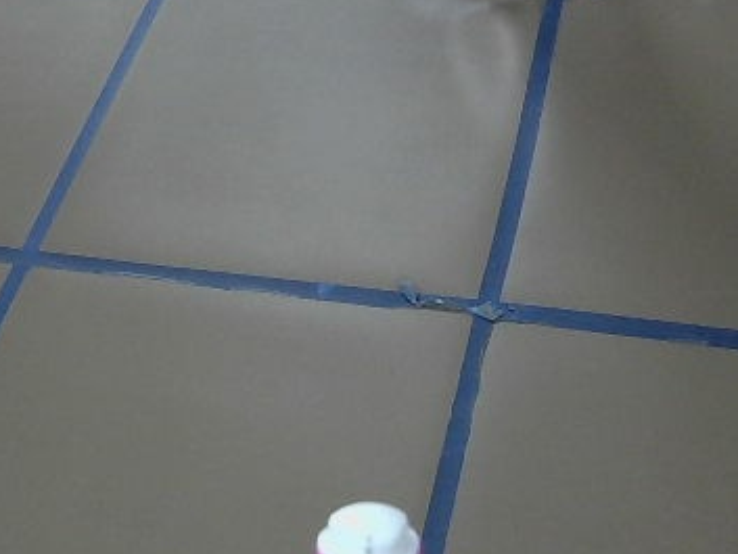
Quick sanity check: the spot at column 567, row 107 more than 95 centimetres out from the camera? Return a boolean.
False
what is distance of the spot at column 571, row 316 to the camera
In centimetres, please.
43.9 centimetres.
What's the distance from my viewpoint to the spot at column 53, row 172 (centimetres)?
54.2 centimetres.
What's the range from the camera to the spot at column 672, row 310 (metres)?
0.432 metres.
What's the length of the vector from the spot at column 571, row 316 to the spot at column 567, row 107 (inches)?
5.0 inches.
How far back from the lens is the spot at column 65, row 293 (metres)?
0.489 metres.
